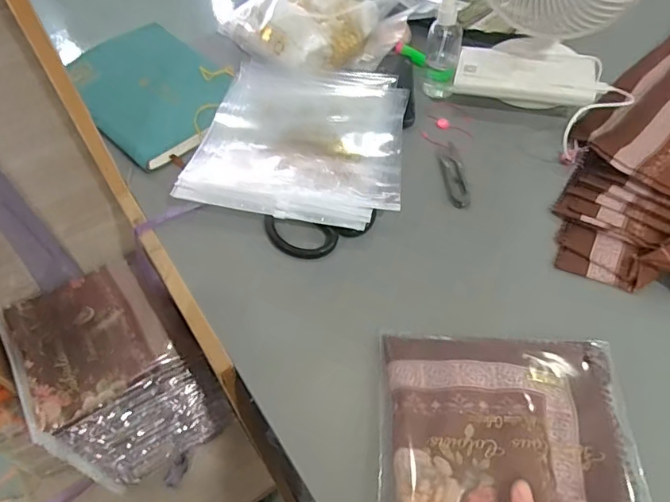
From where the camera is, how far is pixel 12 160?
539 millimetres

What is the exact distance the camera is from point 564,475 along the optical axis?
1.217ft

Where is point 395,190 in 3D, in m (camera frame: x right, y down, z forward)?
(0.064, -0.065, 0.536)

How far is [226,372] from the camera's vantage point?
447mm

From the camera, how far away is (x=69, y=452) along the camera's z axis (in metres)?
0.619

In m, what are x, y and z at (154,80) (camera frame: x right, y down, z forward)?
(-0.244, -0.231, 0.681)

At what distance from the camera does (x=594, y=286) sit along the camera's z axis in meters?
0.470

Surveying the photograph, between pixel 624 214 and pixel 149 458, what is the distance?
0.703 metres

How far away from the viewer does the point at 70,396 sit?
0.588 m

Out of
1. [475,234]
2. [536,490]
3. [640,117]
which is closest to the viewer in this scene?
[536,490]

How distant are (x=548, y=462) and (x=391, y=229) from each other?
0.254 m

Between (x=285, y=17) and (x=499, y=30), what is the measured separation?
0.291m

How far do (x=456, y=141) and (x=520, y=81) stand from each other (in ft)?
0.330

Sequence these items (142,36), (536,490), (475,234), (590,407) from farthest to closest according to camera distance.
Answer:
(142,36) → (475,234) → (590,407) → (536,490)

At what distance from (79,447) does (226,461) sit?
0.226 metres

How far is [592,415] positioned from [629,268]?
6.33 inches

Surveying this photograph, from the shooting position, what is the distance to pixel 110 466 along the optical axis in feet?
2.306

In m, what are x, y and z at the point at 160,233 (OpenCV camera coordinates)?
(-0.191, -0.019, 0.549)

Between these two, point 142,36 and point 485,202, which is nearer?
point 485,202

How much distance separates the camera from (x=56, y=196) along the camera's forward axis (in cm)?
60.0

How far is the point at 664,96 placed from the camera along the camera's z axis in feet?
1.998

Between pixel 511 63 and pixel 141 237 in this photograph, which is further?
pixel 511 63

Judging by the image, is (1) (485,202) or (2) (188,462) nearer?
(1) (485,202)
